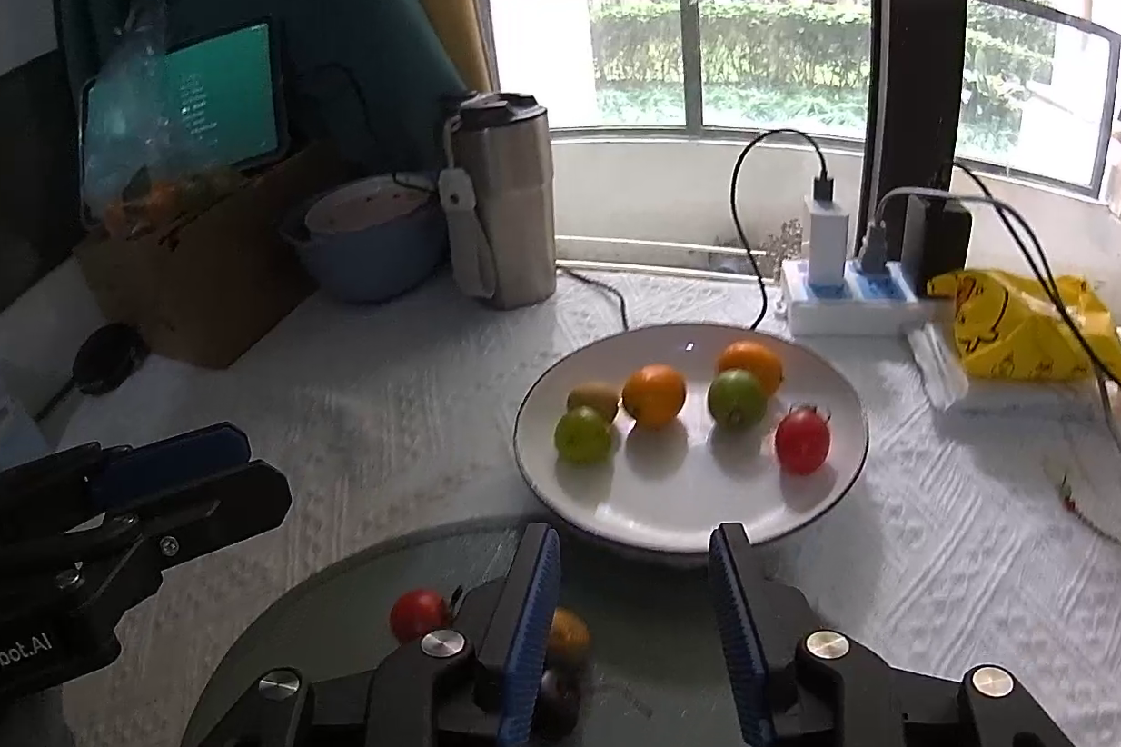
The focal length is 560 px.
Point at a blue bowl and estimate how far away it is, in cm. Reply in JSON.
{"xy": [369, 244], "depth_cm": 40.1}
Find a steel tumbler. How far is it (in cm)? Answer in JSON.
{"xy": [505, 207], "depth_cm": 38.1}
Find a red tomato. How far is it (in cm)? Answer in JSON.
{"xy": [802, 439], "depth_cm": 25.8}
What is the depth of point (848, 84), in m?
1.547
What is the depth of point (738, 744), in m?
0.174
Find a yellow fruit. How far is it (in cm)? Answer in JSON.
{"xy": [570, 634], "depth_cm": 19.6}
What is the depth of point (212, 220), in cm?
34.6
